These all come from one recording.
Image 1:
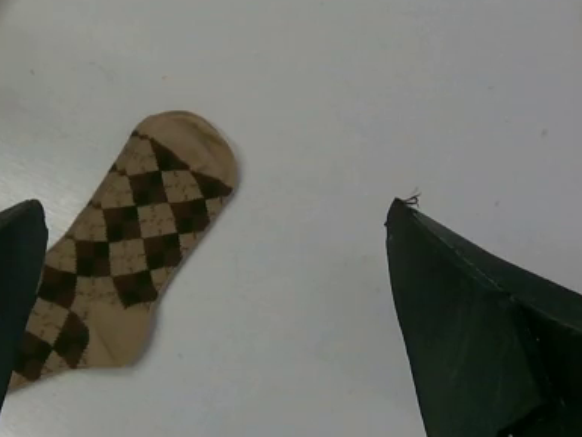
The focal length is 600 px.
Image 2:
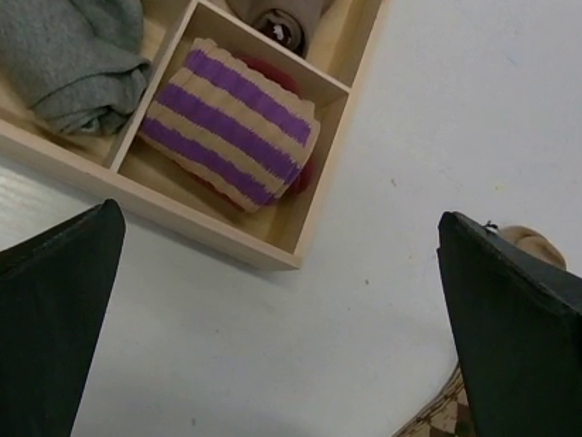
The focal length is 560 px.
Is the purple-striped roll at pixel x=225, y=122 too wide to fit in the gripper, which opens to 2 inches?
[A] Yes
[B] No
[A]
